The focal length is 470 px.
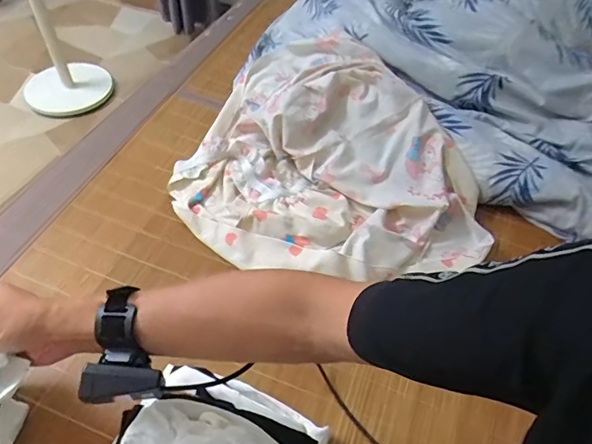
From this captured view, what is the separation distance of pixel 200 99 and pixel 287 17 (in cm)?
33.8

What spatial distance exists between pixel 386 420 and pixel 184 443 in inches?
11.32

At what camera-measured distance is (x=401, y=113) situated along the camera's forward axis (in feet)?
2.836

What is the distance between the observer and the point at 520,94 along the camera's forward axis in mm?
871

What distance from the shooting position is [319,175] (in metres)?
0.865

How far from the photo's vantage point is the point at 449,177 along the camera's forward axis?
84.9cm

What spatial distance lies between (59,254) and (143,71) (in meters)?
1.328

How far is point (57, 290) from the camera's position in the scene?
728 mm

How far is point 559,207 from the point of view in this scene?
0.817m

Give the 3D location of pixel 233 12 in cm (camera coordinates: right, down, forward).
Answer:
(-17.2, -57.2, 127.7)

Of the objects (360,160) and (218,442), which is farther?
(360,160)

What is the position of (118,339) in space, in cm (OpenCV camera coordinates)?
(-15.8, 10.5, 41.7)

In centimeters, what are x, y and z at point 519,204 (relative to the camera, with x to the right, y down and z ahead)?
(39.9, -3.1, 83.4)

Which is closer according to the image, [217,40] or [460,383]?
[460,383]

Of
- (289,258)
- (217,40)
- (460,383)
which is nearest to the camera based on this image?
(460,383)

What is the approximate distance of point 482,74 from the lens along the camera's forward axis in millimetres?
897

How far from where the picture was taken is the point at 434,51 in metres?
0.924

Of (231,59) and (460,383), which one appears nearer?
(460,383)

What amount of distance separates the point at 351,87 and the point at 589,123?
44.4 centimetres

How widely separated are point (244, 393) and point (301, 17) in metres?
0.880

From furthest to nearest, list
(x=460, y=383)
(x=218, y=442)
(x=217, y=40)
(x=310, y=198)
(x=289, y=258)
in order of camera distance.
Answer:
(x=217, y=40)
(x=310, y=198)
(x=289, y=258)
(x=218, y=442)
(x=460, y=383)

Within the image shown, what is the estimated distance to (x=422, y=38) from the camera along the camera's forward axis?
36.58 inches

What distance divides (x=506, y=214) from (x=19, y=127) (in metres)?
1.768
